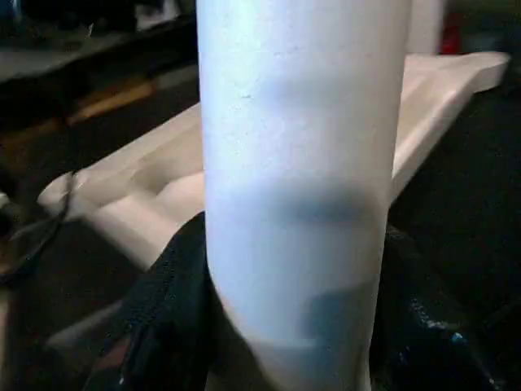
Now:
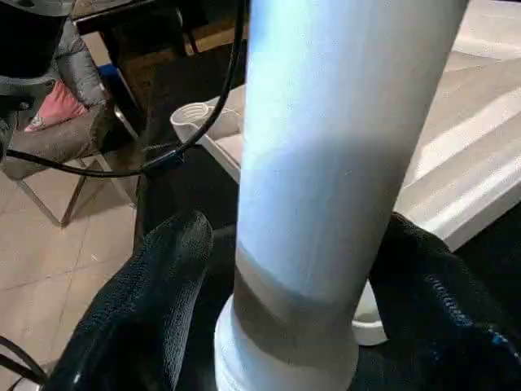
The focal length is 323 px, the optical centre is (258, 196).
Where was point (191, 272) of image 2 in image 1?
on the gripper
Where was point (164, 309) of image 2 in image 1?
on the gripper
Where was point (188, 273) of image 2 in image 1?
on the gripper
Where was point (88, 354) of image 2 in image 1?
on the gripper
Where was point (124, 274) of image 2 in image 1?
on the gripper
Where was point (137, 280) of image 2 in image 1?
on the gripper
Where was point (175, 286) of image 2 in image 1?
on the gripper
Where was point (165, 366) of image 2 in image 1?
on the gripper
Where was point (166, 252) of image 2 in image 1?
on the gripper
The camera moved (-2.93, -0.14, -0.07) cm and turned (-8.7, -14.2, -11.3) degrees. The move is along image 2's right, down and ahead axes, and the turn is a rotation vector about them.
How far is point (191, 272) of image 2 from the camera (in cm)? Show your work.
Same point in image 1: it moves with the camera, so can't triangulate
Depth by eye ≈ 7.6 cm
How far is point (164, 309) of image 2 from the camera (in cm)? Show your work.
Same point in image 1: it moves with the camera, so can't triangulate
Depth by eye ≈ 6.2 cm
